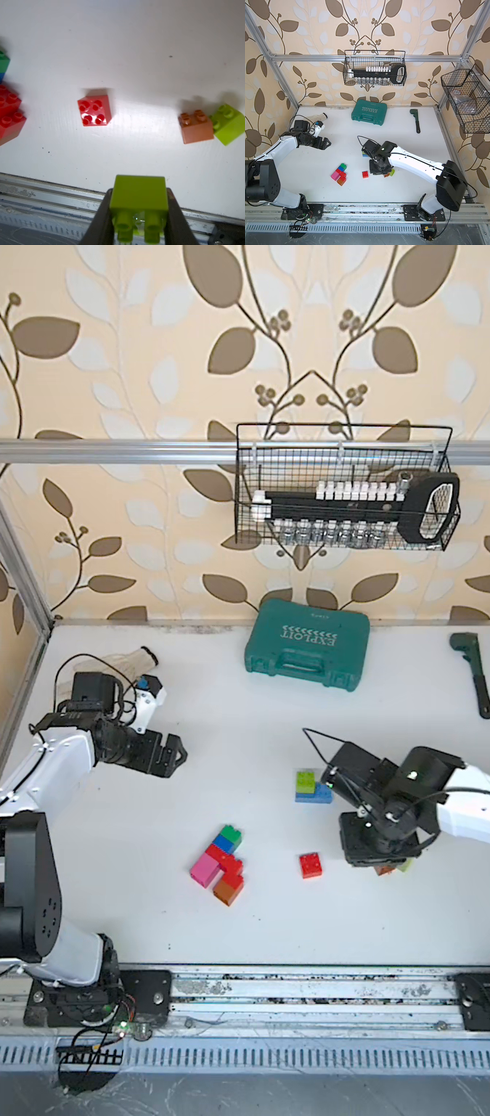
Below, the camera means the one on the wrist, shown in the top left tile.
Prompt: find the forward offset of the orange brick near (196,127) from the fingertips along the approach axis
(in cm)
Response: 6.3 cm.

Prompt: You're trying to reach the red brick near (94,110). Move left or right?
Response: Left.

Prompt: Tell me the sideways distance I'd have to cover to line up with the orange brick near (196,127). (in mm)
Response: Just about 60 mm right.

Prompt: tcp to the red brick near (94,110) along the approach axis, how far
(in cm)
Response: Looks like 8.6 cm.

